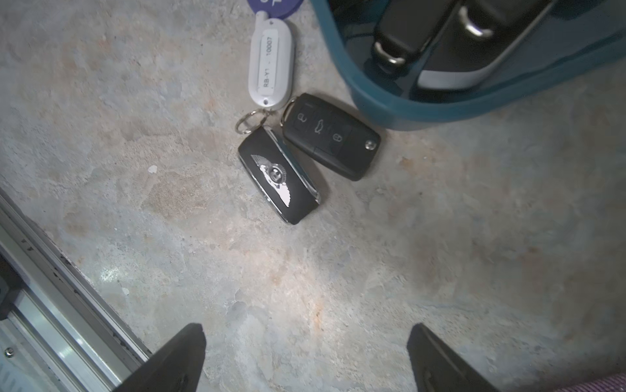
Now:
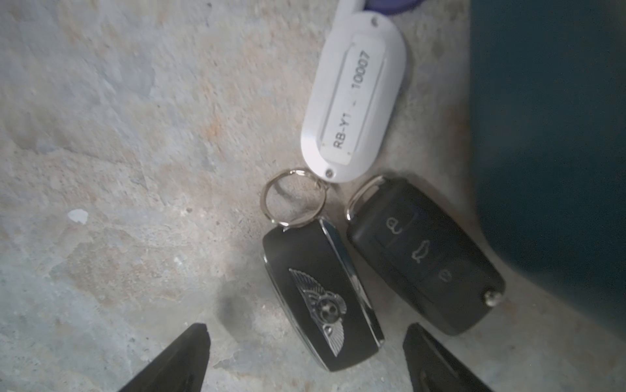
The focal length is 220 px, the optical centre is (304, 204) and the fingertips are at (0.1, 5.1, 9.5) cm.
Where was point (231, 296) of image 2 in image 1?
[233, 198]
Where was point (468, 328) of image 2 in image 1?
[366, 172]
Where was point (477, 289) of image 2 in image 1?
[360, 141]
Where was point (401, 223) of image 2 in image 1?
[305, 115]
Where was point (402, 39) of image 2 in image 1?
[287, 25]
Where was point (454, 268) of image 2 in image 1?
[342, 132]
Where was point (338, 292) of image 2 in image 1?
[279, 163]
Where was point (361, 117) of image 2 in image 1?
[274, 68]
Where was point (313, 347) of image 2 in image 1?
[273, 203]
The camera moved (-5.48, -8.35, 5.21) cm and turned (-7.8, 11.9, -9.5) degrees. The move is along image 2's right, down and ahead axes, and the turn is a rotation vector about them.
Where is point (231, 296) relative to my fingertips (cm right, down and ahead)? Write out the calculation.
Match in image 1: (233, 198)
Lens distortion: small
Corrected for the turn = (233, 198) rotated by (7.8, -11.9, 9.5) degrees = (181, 149)
Parallax in y = 149 - 296 = -147 px
Pixels from centre = 149 - 204 = -55 px
Depth = (focal length * move down - pixels from centre * move ahead) / parallax = (220 * (-8.35) - (-55) * 5.21) / (-147) = (-1837 - (-286.55)) / (-147) = -1550.45 / (-147) = 10.5 cm
Right of the camera ~ -3.5 cm
Down from the camera ~ 4.1 cm
From the fingertips = (right, down, depth) - fingertips = (-3.5, 4.1, 10.5) - (0.1, 5.1, 9.5) = (-3.6, -1.0, 1.0) cm
Between the fingers? maybe
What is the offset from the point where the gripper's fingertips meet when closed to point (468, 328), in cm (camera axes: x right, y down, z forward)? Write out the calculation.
Match in image 1: (366, 172)
Lens distortion: small
Corrected for the turn = (366, 172) rotated by (7.8, -11.9, 9.5) degrees = (327, 149)
Parallax in y = 149 - 328 = -179 px
Pixels from centre = 149 - 204 = -55 px
Depth = (focal length * move down - pixels from centre * move ahead) / parallax = (220 * (-8.35) - (-55) * 5.21) / (-179) = (-1837 - (-286.55)) / (-179) = -1550.45 / (-179) = 8.7 cm
Right of the camera ~ 6.5 cm
Down from the camera ~ 4.5 cm
From the fingertips = (right, down, depth) - fingertips = (6.5, 4.5, 8.7) - (0.1, 5.1, 9.5) = (6.4, -0.6, -0.8) cm
Between the fingers? no
